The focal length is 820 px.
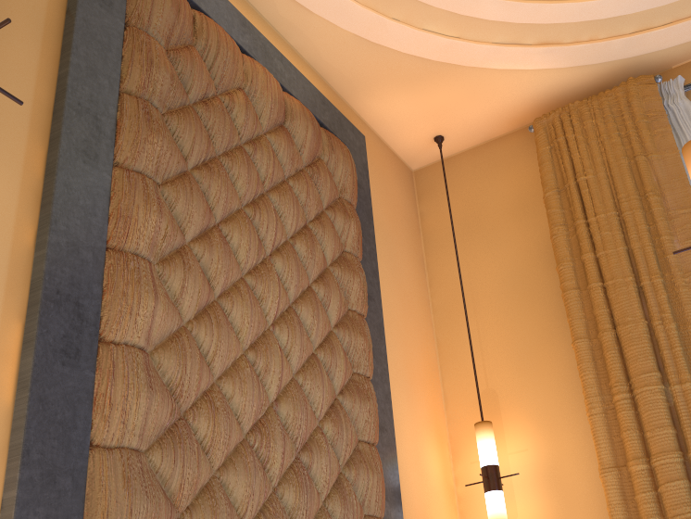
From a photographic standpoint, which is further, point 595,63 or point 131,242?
point 595,63

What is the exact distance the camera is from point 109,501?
6.79ft

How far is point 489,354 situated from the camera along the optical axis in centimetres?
430

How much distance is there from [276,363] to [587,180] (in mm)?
2109

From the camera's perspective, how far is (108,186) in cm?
250

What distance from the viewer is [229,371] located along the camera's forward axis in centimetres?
269

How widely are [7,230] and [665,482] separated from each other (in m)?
2.71

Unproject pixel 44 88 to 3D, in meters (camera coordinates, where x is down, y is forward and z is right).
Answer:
(-0.50, 2.48, -0.88)

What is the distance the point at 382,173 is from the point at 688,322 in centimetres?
183

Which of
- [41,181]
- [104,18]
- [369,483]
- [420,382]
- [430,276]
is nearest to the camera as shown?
[41,181]

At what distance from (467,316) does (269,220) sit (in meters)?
1.48

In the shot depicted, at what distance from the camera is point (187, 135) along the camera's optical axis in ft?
9.45

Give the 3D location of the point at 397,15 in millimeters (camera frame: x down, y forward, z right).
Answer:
(-1173, 3947, 253)

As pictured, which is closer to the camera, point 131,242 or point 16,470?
point 16,470

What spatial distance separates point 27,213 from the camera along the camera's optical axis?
7.44ft

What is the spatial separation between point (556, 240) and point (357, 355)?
1.32 m

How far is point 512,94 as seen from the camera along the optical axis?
14.8 feet

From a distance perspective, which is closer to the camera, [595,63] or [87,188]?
[87,188]

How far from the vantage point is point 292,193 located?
3406 millimetres

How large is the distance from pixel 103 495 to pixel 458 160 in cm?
334

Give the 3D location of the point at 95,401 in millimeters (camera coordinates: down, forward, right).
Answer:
(371, 2184, -650)

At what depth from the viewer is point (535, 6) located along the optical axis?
12.8 ft

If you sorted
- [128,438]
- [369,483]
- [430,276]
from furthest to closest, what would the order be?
[430,276] > [369,483] > [128,438]
